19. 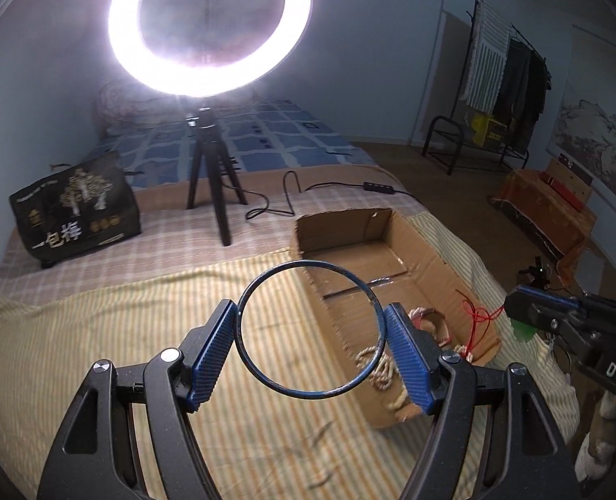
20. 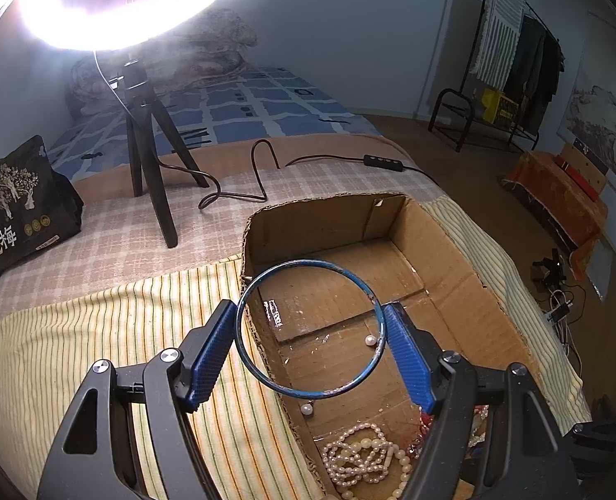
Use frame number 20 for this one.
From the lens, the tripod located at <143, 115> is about 18.6 cm away.
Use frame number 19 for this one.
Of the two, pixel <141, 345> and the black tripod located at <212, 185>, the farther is the black tripod located at <212, 185>.
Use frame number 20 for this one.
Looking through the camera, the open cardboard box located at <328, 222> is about 23.5 cm away.
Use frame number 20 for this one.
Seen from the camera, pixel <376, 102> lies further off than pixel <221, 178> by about 124.0 cm.
